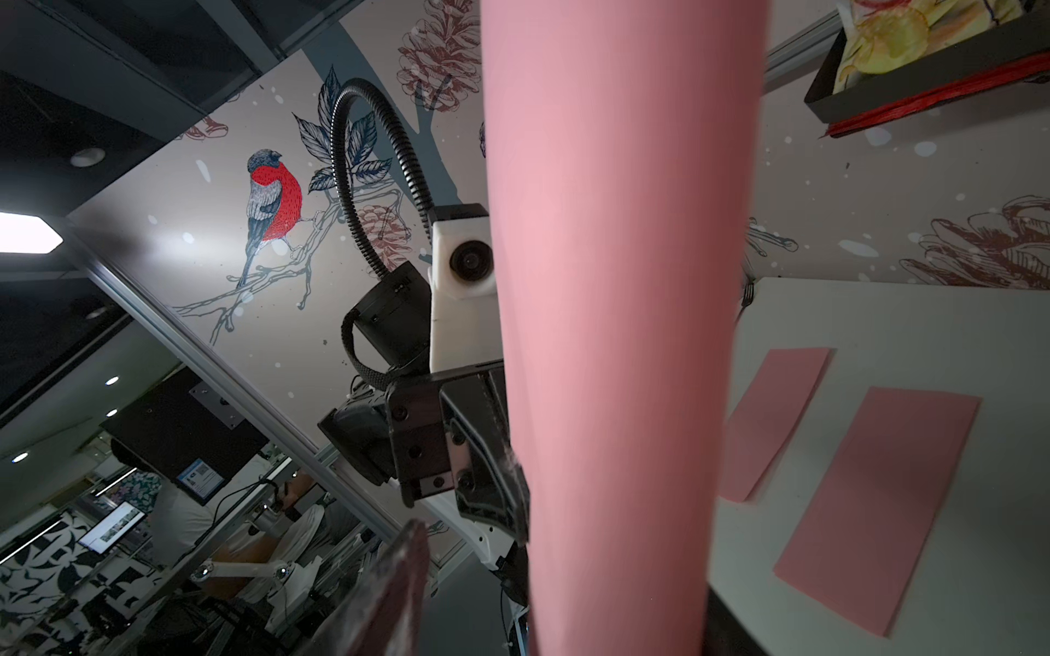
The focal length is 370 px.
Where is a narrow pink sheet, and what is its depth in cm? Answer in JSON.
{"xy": [855, 548], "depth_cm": 41.5}
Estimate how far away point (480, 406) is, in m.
0.168
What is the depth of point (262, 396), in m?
0.735
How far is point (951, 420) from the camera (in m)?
0.446
